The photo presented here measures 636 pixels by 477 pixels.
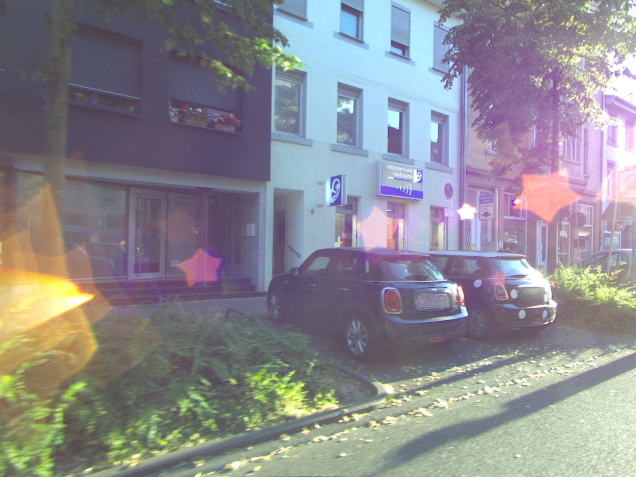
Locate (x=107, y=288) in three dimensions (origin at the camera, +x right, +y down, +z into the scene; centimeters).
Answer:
(-489, 111, 896)

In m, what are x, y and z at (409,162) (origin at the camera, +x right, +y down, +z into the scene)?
(3.26, -2.59, 14.03)

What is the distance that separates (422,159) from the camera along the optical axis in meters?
14.4

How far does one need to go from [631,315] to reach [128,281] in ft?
35.0

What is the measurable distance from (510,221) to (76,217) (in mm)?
20240

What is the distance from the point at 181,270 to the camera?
445 inches

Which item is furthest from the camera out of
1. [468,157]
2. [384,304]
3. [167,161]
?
[468,157]

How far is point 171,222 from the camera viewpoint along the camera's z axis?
1111cm

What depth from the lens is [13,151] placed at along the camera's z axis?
307 inches

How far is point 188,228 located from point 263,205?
2517mm

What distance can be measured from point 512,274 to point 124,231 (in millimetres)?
8738

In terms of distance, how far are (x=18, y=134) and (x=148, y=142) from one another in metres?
2.42

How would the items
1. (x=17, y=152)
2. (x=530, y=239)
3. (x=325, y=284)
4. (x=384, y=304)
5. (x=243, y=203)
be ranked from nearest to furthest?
(x=384, y=304), (x=325, y=284), (x=17, y=152), (x=243, y=203), (x=530, y=239)

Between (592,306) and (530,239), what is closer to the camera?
(592,306)

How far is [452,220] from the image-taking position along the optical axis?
50.3 feet

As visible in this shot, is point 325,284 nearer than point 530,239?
Yes

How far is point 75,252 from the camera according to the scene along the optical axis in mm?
8860

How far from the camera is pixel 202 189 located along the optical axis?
1013cm

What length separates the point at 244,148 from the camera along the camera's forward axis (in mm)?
10323

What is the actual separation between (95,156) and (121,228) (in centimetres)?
184

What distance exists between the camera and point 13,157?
782 cm

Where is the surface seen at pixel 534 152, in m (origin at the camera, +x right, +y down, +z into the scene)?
(5.00, -1.92, 9.19)
